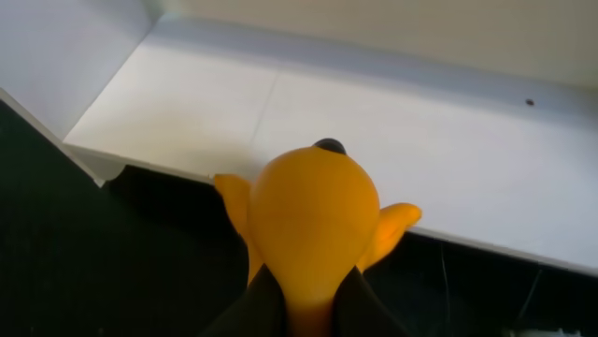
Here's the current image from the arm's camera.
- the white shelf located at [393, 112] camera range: 290 millimeters
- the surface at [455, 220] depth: 235 millimeters
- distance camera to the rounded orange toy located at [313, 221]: 82 millimeters
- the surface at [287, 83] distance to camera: 306 millimeters
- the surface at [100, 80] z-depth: 290 millimeters
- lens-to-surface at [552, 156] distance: 269 millimeters
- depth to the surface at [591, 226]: 235 millimeters
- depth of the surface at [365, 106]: 294 millimeters
